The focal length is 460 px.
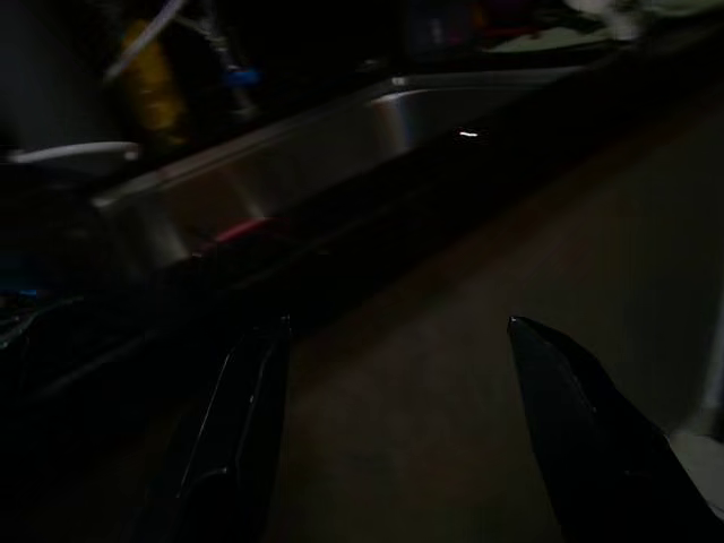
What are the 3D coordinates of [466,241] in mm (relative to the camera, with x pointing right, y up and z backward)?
(79, 15, -344)

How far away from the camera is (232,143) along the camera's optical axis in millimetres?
659

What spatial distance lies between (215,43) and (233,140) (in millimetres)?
136

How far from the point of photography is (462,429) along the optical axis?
42.0 centimetres

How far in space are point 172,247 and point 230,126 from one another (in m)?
0.204

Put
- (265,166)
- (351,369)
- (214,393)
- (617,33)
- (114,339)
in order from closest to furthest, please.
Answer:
1. (214,393)
2. (114,339)
3. (351,369)
4. (617,33)
5. (265,166)

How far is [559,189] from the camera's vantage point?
393 mm

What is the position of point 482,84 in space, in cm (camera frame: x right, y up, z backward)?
(16.6, 24.0, -62.5)

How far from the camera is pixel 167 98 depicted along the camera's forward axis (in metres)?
0.651

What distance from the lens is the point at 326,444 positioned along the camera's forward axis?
0.328 m

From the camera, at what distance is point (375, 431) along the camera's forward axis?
0.353 meters

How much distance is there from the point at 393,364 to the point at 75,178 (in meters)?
0.471

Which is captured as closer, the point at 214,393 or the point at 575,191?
the point at 214,393

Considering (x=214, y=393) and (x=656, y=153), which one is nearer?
(x=214, y=393)

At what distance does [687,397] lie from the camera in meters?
0.800

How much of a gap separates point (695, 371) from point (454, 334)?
2.155ft

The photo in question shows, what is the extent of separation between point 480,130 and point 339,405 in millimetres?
229

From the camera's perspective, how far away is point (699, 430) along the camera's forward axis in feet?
2.893

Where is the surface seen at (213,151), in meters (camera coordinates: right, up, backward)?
(-0.208, 0.155, -0.648)

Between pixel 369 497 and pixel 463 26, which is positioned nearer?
pixel 369 497

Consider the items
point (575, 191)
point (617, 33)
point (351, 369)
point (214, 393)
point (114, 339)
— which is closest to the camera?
point (214, 393)

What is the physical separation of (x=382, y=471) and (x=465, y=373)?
0.107 m

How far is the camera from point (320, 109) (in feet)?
2.334
